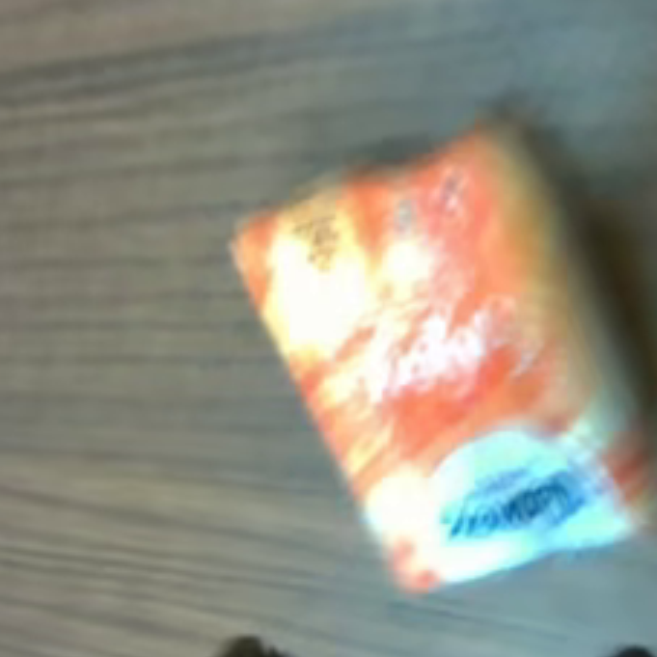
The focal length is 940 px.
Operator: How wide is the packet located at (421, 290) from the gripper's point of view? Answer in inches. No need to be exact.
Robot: 2 in, roughly.
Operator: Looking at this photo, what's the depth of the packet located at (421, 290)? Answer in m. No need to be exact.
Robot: Maybe 0.15 m.
